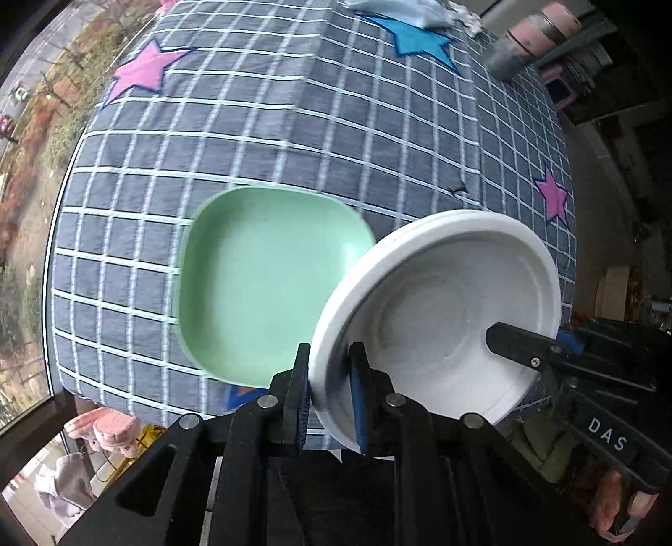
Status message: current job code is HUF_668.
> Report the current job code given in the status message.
HUF_668
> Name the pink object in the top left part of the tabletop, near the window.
A pink star
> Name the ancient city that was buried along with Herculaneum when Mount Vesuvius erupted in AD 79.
The city was Pompeii.
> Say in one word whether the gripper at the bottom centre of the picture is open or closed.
Open
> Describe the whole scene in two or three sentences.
A black gripper is at a table covered with a dark grey-blue cloth with a white grid pattern, where a light green square dish sits beside a tilted round white bowl. Pink and blue star shapes are scattered on the cloth, and a pink and grey cup-like object stands near the far edge. A window shows the outdoors on the left, and a second black arm marked DAS reaches in from the right.
> How far off is the square green plate @ (x=264, y=281) from whoever took this picture (mm)? Roughly is fine. Just the number.
237
